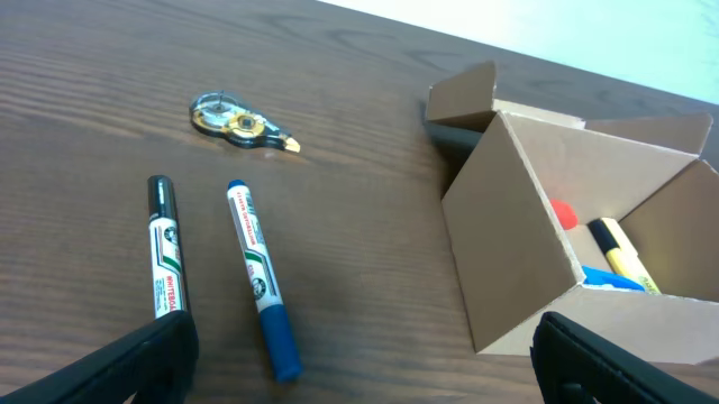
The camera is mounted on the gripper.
Question: depth of pixel (618, 208)
(1) 33.5 centimeters
(2) 10.6 centimeters
(3) 18.9 centimeters
Answer: 1

Question: Taking pixel (390, 305) as the closer one, how much farther is pixel (630, 195)?
(1) 2.6 centimeters
(2) 7.8 centimeters
(3) 4.5 centimeters
(4) 13.7 centimeters
Answer: 2

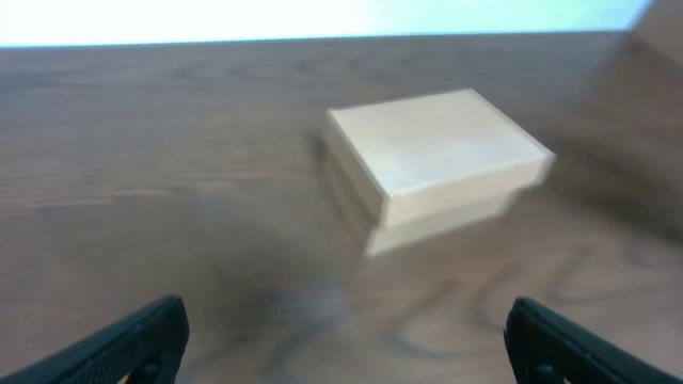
Question: depth of pixel (105, 54)
(1) 55.9 centimeters
(2) 82.8 centimeters
(3) 122.8 centimeters
(4) 37.7 centimeters
Answer: 1

Question: Taking pixel (507, 258) as the closer one, how much farther is pixel (585, 49)?
(1) 38.4 centimeters
(2) 73.5 centimeters
Answer: 1

